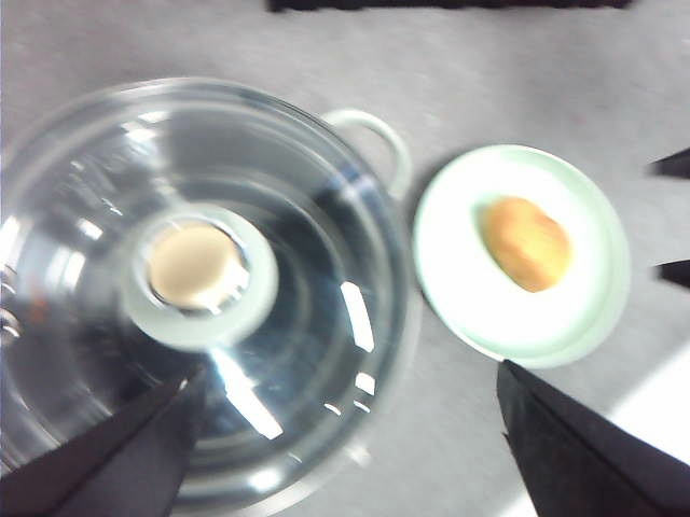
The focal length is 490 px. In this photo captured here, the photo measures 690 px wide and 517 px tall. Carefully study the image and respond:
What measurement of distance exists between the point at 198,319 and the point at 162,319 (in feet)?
0.05

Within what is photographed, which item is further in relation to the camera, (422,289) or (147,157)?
(422,289)

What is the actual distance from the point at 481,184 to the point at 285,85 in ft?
0.68

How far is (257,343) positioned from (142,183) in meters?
0.14

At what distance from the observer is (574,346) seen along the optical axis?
1.450ft

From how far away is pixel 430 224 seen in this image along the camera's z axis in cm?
45.0

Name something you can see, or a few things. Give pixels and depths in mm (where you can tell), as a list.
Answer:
- glass lid (325, 270)
- potato (525, 242): 425 mm
- plate (453, 270): 451 mm

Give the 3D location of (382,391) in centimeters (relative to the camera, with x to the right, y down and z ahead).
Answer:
(1.3, 7.7, 28.0)

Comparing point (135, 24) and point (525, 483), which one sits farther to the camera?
point (135, 24)

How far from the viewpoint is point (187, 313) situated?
0.707 ft

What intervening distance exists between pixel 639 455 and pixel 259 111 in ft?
0.88

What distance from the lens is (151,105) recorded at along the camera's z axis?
0.28 metres

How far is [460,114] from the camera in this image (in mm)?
488

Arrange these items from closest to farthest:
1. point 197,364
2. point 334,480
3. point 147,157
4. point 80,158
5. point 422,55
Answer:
point 80,158, point 147,157, point 197,364, point 334,480, point 422,55

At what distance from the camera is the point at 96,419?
0.30 m

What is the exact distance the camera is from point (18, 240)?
0.26m

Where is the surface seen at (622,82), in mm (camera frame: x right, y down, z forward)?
(287, -191, 536)

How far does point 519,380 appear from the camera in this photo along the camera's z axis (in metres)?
0.11
